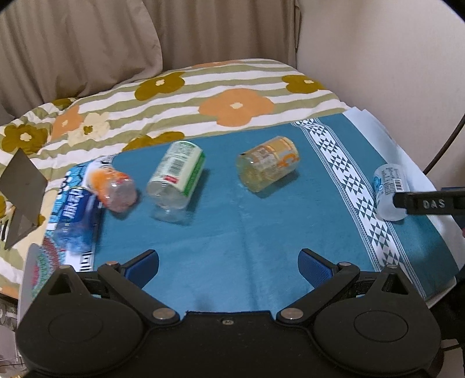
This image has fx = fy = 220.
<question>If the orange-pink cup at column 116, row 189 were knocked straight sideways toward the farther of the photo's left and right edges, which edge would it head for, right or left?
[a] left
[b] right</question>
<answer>[b]</answer>
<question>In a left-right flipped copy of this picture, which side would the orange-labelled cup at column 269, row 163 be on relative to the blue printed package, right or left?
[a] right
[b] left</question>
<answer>[b]</answer>
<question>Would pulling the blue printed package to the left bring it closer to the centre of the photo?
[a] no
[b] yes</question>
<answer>[a]</answer>
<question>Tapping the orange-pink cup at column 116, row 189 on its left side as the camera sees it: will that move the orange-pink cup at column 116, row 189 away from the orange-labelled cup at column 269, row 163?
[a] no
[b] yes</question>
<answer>[a]</answer>
